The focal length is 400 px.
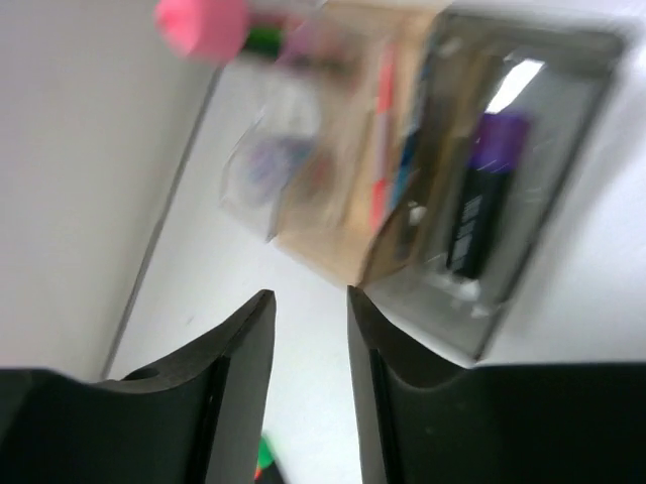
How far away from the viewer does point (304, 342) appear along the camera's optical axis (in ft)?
1.26

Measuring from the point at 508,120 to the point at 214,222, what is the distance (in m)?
0.33

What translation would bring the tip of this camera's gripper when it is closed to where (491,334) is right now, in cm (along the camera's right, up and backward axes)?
(10.8, -3.6, -9.7)

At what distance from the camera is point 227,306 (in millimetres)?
465

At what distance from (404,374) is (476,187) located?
0.610ft

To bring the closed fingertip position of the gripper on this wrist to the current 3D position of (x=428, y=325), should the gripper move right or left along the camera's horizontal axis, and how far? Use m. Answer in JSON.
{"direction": "right", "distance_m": 0.063}

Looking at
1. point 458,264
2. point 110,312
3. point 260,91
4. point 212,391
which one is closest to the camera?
point 212,391

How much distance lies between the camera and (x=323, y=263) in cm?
26.6

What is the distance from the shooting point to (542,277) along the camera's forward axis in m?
0.23

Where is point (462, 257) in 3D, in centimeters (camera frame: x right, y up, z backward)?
(8.4, -0.8, -24.4)

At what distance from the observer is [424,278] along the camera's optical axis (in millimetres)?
275

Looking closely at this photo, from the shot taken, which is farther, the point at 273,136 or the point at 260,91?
the point at 260,91

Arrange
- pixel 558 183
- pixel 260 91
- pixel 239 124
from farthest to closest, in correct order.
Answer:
1. pixel 239 124
2. pixel 260 91
3. pixel 558 183

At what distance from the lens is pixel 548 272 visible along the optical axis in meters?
0.23

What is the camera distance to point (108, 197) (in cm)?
47.0

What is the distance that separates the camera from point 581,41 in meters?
0.16

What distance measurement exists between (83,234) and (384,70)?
0.42 meters

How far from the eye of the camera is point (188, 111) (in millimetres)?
446

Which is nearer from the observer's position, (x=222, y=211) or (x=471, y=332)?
(x=471, y=332)

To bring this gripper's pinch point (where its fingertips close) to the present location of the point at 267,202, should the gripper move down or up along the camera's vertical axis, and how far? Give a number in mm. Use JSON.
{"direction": "up", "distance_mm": 51}

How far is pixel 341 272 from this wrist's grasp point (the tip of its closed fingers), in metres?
0.11

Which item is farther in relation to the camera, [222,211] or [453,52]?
[222,211]

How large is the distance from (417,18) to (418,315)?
164mm

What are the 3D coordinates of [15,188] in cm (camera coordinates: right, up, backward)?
(-30.4, 5.6, -38.7)

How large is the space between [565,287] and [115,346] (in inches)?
30.00

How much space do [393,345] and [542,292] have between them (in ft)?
0.60

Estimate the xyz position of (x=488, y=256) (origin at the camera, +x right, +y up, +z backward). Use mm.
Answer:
(102, -7, -249)
